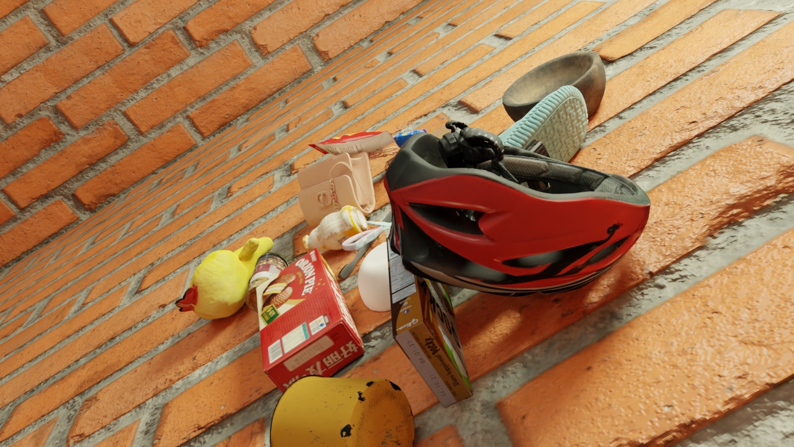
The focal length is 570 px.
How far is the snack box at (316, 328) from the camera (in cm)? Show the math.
Edge pixels: (284, 267), (330, 376)
True size ≈ 16.1 cm
Size in the image = √((330 − 284)² + (376 − 267)²) = 118 px
Depth = focal length × true size ÷ size in the image = 570 × 16.1 ÷ 118 = 77.8 cm
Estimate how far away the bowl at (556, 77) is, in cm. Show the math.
Edge pixels: (503, 94), (605, 88)
True size ≈ 16.3 cm
Size in the image = √((605 − 503)² + (94 − 88)²) = 102 px
Depth = focal length × true size ÷ size in the image = 570 × 16.3 ÷ 102 = 91.1 cm
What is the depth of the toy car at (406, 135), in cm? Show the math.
Edge pixels: (395, 142), (444, 118)
True size ≈ 10.7 cm
Size in the image = √((444 − 395)² + (142 − 118)²) = 55 px
Depth = focal length × true size ÷ size in the image = 570 × 10.7 ÷ 55 = 110.9 cm
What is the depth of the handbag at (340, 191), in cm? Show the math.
Edge pixels: (298, 197), (371, 180)
True size ≈ 14.2 cm
Size in the image = √((371 − 298)² + (197 − 180)²) = 75 px
Depth = focal length × true size ÷ size in the image = 570 × 14.2 ÷ 75 = 107.9 cm
